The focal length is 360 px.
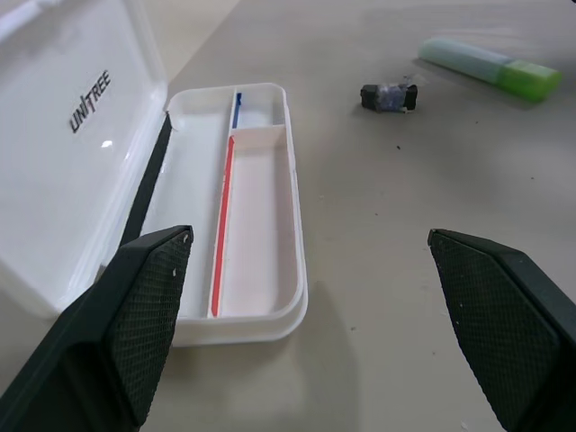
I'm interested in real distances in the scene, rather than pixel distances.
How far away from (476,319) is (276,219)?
4.87 inches

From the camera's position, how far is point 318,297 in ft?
0.503

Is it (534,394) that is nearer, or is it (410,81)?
(534,394)

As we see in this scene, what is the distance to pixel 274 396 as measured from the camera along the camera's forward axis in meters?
0.129

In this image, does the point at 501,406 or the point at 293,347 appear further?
the point at 293,347

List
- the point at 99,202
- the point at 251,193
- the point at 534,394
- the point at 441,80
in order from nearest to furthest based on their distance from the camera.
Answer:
the point at 534,394, the point at 99,202, the point at 251,193, the point at 441,80

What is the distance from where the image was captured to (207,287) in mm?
163

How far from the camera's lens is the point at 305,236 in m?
0.177

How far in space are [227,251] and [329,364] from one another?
7.4 centimetres

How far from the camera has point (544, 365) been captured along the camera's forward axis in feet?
0.195

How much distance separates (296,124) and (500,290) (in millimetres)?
197

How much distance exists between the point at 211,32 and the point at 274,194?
0.268 m

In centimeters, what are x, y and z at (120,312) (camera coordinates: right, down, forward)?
(-2.9, 1.6, 6.0)

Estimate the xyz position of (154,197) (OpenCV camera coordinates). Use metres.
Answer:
(-0.077, -0.011, 0.206)

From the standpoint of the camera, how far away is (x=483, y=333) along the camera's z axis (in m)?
0.076

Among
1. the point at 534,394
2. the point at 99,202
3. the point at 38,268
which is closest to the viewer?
the point at 534,394

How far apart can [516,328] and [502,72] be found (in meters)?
0.260

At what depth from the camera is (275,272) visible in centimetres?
16.6

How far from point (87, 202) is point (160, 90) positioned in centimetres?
12.3

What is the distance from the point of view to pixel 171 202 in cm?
20.2

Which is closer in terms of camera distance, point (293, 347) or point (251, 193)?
point (293, 347)

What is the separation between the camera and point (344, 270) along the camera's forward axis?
161mm

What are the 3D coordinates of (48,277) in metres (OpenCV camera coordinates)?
(-0.086, 0.022, 0.126)
